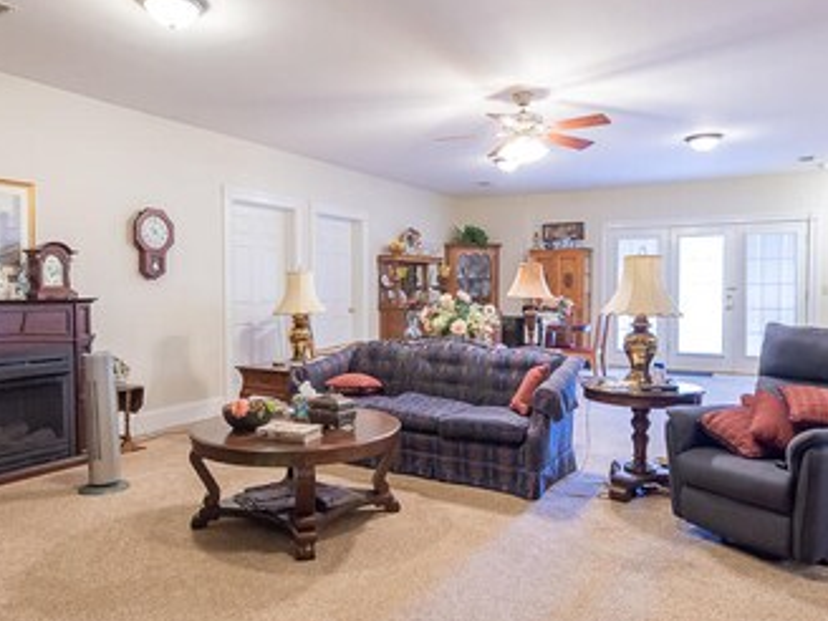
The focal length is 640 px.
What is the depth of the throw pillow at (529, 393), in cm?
382.4
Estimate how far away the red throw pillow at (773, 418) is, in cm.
289.1
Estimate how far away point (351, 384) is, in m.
4.367
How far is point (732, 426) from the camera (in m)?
3.020
